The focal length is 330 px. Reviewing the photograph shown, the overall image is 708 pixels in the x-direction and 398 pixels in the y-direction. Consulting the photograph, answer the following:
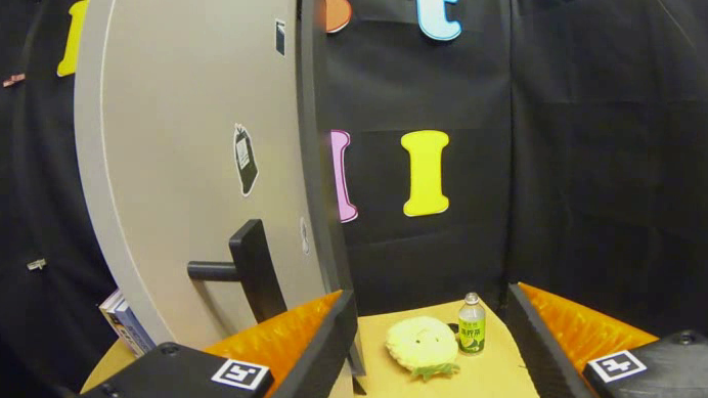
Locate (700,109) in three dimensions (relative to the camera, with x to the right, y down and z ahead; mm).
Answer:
(621, -159, 341)

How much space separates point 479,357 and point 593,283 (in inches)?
13.49

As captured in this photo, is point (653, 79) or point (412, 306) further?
point (412, 306)

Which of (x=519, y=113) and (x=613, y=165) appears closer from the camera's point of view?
(x=613, y=165)

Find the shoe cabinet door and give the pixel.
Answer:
(193,106)

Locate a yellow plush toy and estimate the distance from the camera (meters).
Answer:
[422, 345], 0.646 meters

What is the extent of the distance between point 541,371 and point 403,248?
0.813 metres

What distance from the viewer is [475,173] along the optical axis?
851 mm

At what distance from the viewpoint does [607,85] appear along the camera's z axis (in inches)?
21.18

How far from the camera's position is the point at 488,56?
2.566ft

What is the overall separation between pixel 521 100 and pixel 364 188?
1.681ft

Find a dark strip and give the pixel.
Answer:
(311, 127)

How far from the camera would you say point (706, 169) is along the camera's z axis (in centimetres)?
35.3

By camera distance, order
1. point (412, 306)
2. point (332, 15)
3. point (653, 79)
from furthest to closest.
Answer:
point (412, 306)
point (332, 15)
point (653, 79)

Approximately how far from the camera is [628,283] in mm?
544

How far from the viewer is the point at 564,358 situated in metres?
0.078

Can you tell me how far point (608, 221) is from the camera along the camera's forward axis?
1.955 feet

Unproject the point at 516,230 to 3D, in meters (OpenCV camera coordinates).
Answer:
(0.448, 0.115, 0.865)

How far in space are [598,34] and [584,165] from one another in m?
0.366

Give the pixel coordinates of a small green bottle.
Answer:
(471, 324)

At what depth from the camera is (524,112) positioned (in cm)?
79.8
